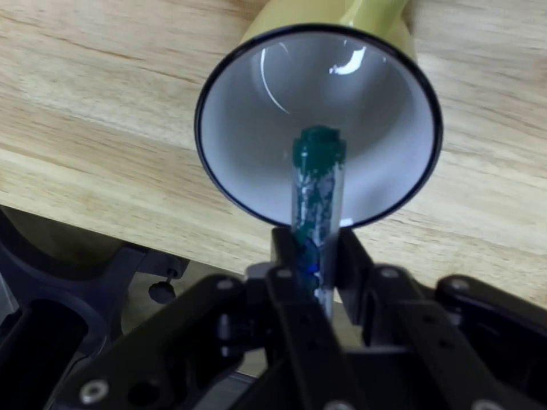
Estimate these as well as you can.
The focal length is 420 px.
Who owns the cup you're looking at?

I can't tell from the image who owns the cup.

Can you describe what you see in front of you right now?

My black gripper is holding a slim tube-like object with a green end and a clear, patchy body over a cup. The cup is yellow outside and white inside with a dark rim, and it stands on a light wooden surface. Some dark equipment is visible beyond the edge of the wood at the lower left.

How far does the camera sit from the yellow cup at [254, 130]?

The yellow cup at [254, 130] has a depth from the camera of 21.6 cm.

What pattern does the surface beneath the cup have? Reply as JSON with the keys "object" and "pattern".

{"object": "surface beneath the cup", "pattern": "wood grain"}

